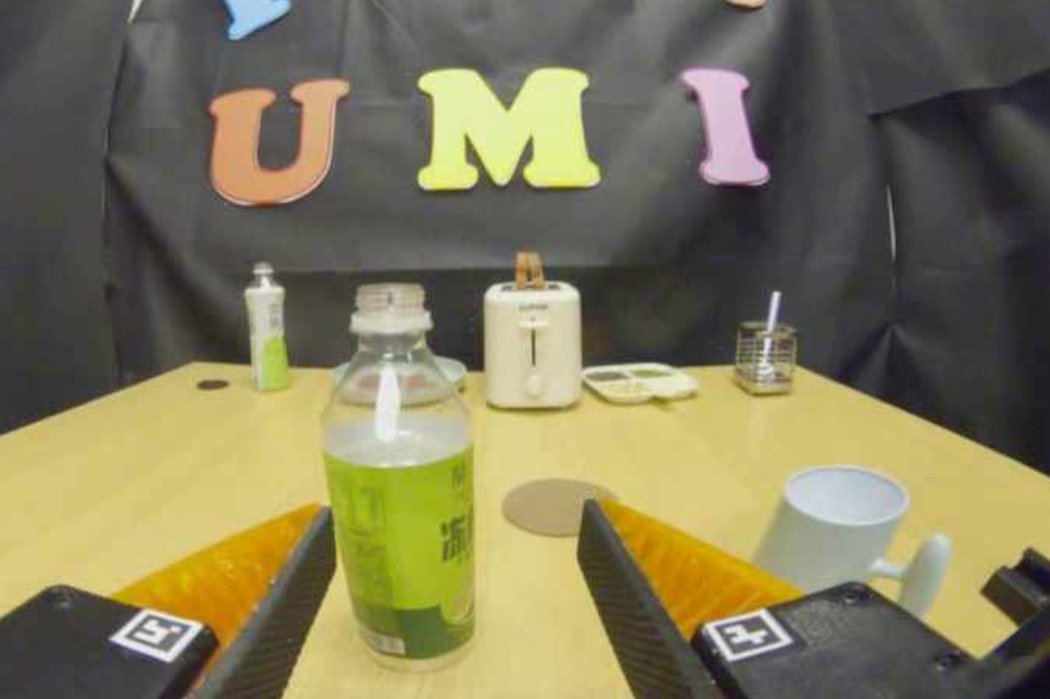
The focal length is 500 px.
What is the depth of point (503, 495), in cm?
37.4
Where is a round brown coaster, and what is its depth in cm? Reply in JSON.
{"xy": [542, 506], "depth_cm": 35.1}
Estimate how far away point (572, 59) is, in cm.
88.1
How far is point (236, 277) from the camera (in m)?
0.936
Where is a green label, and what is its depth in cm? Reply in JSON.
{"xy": [398, 502], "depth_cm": 15.9}
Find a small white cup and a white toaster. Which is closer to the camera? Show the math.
Small white cup: at (799, 553), depth: about 16.5 cm
White toaster: at (530, 312), depth: about 61.2 cm
Comparison: 16.5 < 61.2
Closer: small white cup
